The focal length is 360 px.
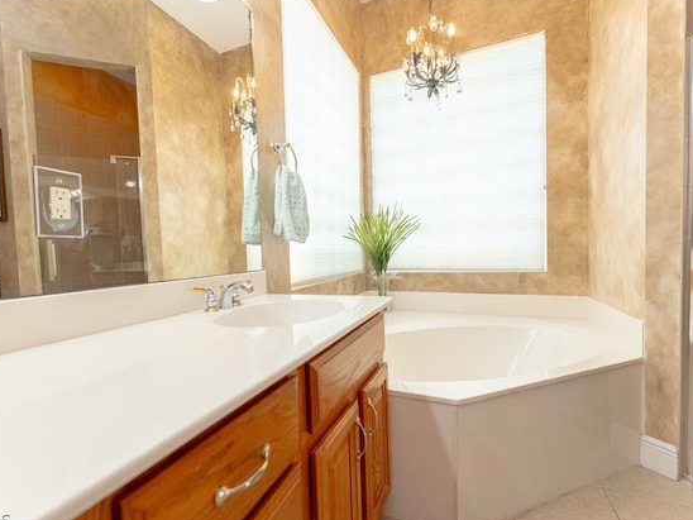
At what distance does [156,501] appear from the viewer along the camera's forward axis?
1.18ft

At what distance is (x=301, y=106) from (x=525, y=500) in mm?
2111

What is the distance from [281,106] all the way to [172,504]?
1729mm

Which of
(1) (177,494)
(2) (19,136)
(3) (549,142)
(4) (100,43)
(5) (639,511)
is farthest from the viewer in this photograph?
(3) (549,142)

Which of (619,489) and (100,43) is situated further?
(619,489)

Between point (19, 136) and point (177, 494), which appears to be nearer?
point (177, 494)

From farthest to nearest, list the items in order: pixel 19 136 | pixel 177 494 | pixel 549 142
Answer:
pixel 549 142 > pixel 19 136 > pixel 177 494

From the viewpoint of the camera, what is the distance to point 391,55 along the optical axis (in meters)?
2.81

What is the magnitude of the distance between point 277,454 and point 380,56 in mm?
2972

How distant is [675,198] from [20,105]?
7.21ft

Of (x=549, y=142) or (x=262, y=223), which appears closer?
(x=262, y=223)

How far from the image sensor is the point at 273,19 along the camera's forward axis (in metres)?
1.72

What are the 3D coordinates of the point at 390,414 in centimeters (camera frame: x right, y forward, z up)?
(16, 139, -59)

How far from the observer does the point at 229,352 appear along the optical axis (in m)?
0.66

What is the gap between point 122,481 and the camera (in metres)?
0.31

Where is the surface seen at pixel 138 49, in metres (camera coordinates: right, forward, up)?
(-0.60, 1.00, 0.60)

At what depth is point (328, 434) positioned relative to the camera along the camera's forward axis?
81cm

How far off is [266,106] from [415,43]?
1130mm

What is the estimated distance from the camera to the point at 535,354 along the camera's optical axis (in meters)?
2.14

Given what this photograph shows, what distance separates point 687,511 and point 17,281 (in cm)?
228

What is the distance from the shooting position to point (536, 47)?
246 centimetres

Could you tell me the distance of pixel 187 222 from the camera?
1.20 meters

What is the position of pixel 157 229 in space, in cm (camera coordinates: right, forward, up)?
(-58, 107, 9)
